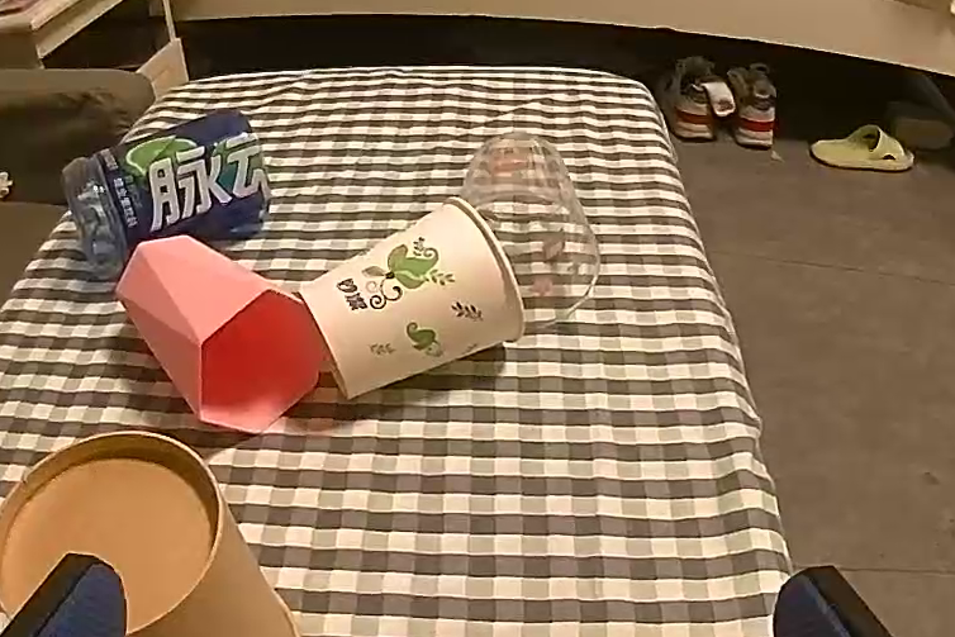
Would moving the gripper rightward in the image take it from the white leaf-printed paper cup toward the blue bottle @ 196,177? Answer in JSON.
Answer:
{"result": "no"}
To drag a cursor across this photo from the blue bottle @ 196,177 to the white leaf-printed paper cup, which way would you move the mouse, left or right? Answer in JSON.
Answer:
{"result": "right"}
